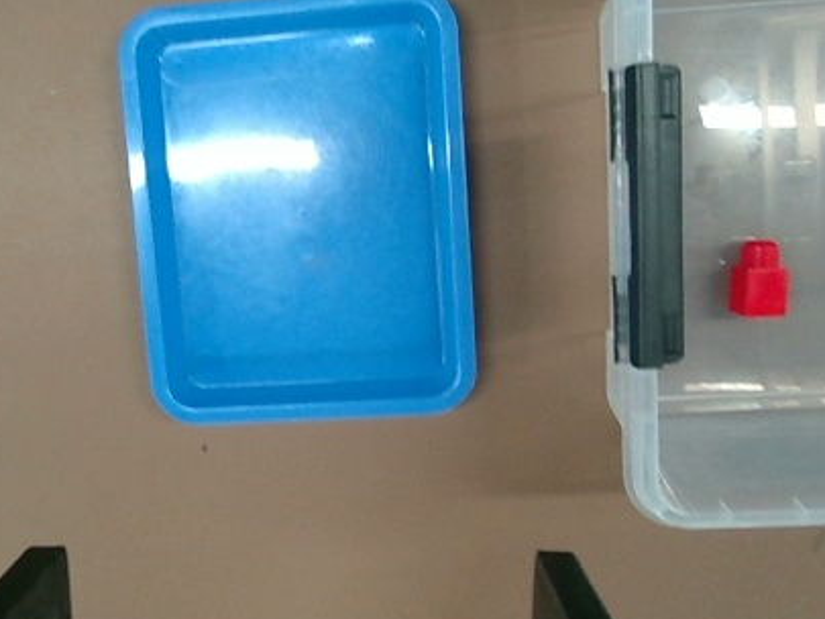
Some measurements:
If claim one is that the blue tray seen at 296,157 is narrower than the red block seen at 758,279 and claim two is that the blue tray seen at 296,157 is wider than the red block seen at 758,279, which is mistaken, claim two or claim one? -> Claim one
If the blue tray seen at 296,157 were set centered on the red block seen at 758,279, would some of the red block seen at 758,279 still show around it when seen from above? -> No
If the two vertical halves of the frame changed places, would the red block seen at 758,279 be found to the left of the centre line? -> Yes
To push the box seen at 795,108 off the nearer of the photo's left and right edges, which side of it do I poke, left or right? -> Left
